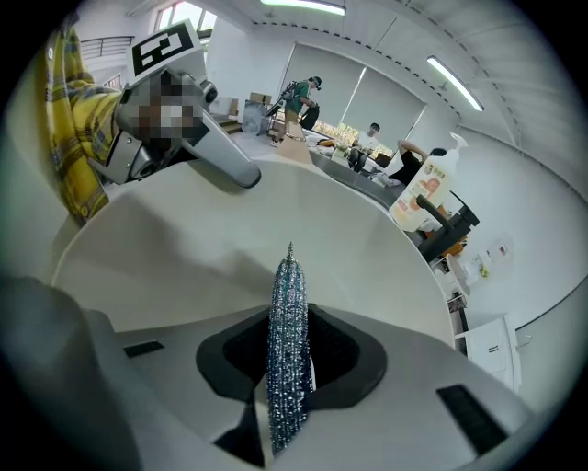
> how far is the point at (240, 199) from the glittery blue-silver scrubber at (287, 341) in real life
13.9 centimetres
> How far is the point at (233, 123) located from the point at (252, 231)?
405.1 centimetres
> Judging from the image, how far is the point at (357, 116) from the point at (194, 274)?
391.1 centimetres
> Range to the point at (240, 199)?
14.5 centimetres
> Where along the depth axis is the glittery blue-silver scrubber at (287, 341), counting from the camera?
6.8 centimetres
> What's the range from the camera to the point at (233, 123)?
272.3 centimetres
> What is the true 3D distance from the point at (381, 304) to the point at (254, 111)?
377.3 centimetres
